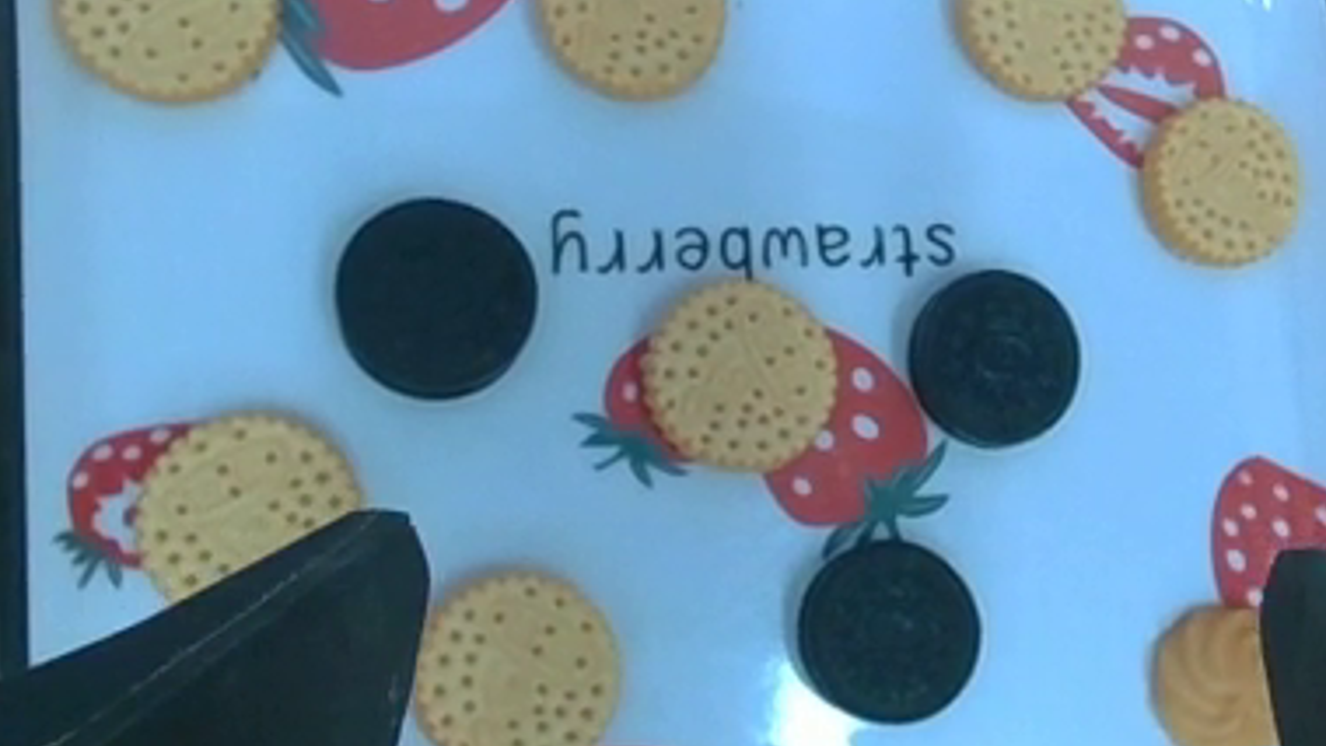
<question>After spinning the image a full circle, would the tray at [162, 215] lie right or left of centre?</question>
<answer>Left</answer>
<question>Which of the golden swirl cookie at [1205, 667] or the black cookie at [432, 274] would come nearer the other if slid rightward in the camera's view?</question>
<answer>The black cookie</answer>
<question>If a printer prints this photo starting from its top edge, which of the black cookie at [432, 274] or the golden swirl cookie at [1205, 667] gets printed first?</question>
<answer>The black cookie</answer>
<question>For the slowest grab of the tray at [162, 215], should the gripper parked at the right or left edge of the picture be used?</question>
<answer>Right</answer>
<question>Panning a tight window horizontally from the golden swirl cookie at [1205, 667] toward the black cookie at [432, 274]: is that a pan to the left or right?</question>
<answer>Left</answer>
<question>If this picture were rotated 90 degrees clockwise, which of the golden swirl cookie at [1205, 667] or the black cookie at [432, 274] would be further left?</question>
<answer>The golden swirl cookie</answer>
